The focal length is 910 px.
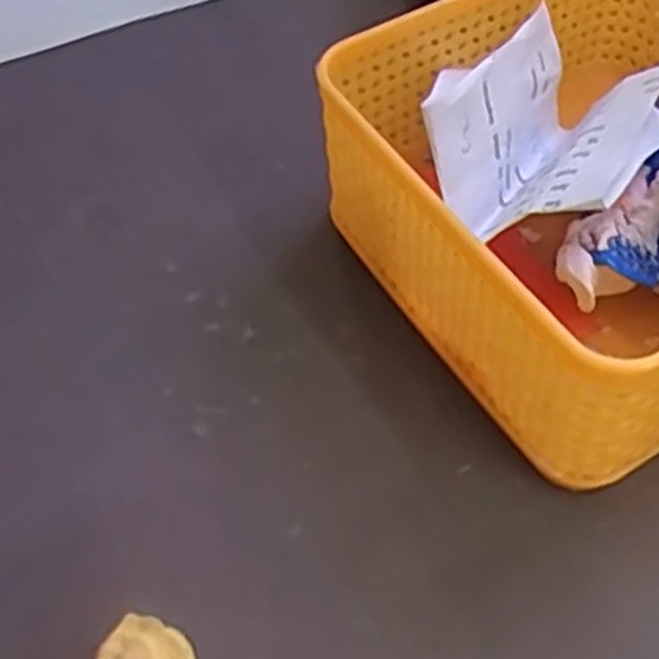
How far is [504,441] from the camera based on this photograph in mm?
250

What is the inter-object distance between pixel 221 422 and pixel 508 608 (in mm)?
91

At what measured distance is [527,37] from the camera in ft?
0.860

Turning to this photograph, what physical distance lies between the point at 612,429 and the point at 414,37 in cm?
12.8

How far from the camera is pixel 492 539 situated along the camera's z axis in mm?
235

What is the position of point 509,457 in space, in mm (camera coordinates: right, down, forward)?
(49, 35, 247)

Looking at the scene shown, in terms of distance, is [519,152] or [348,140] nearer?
[348,140]

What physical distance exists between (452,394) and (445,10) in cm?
11.3

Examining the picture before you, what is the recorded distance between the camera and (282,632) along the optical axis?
223mm

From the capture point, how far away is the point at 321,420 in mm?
256

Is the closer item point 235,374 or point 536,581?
point 536,581

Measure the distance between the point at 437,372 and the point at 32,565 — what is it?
116 millimetres

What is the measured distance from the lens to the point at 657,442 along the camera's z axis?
0.768 feet

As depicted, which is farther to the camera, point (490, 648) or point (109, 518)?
point (109, 518)

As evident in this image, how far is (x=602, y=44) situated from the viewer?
1.021ft

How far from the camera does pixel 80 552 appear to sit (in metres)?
0.239

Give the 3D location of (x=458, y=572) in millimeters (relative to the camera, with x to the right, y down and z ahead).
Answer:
(33, 61, 231)

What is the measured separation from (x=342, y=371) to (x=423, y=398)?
0.081ft

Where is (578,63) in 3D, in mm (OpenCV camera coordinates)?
(90, -96, 316)

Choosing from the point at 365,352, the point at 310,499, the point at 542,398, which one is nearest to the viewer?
the point at 542,398

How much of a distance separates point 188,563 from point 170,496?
1.9 cm

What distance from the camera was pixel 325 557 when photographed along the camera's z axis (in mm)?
235

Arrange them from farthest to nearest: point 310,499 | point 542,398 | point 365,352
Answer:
point 365,352 > point 310,499 > point 542,398
